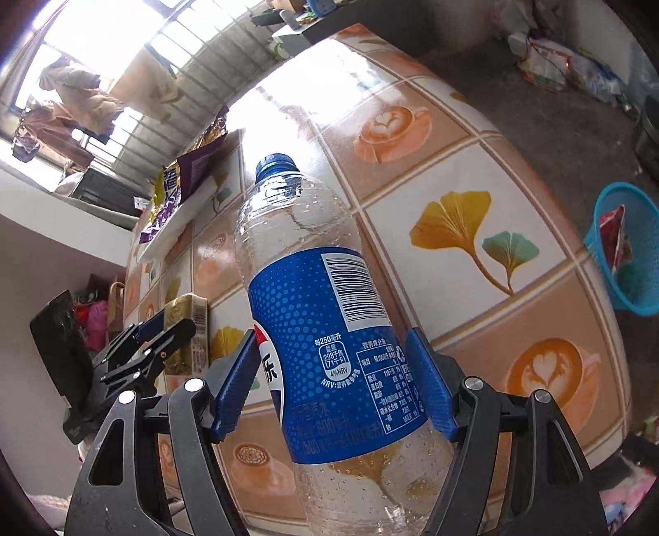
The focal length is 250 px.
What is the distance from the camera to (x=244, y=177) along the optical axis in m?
0.25

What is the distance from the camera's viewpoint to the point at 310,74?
0.840ft

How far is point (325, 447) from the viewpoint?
0.07 metres

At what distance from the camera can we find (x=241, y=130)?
0.30 meters

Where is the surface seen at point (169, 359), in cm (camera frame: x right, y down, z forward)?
(-15.1, 7.9, 18.0)

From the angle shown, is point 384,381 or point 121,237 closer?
point 384,381

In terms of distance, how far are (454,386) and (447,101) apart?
19.5 centimetres

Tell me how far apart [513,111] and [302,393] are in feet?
3.09

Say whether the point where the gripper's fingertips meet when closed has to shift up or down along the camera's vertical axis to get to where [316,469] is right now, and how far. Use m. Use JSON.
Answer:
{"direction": "down", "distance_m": 0.091}

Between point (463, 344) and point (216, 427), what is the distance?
0.367ft

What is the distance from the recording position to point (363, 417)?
0.248ft

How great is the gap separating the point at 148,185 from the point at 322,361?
7.870 ft

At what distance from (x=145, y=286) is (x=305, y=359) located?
15.70 inches

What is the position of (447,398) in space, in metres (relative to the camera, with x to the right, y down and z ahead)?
(0.035, 0.040, 0.068)

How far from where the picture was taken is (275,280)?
0.10 meters

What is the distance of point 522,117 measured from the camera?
0.53m

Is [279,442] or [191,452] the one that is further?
[279,442]

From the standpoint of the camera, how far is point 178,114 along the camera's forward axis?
1.58m

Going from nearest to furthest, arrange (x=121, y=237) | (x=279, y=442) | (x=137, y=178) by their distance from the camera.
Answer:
(x=279, y=442) → (x=121, y=237) → (x=137, y=178)

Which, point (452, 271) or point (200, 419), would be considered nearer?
point (200, 419)

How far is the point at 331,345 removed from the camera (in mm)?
86

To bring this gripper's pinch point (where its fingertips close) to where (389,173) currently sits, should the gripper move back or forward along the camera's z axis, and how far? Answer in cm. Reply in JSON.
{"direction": "forward", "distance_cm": 3.0}

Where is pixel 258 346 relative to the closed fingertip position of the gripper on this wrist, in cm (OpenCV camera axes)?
(-3.5, -0.4, -2.8)

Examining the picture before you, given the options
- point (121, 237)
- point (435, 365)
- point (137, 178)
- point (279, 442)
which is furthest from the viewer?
point (137, 178)

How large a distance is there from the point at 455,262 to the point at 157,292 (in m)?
0.36

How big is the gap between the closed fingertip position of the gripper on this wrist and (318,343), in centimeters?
4.5

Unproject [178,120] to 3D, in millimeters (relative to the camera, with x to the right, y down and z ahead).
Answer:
(-1432, -1348, 1625)
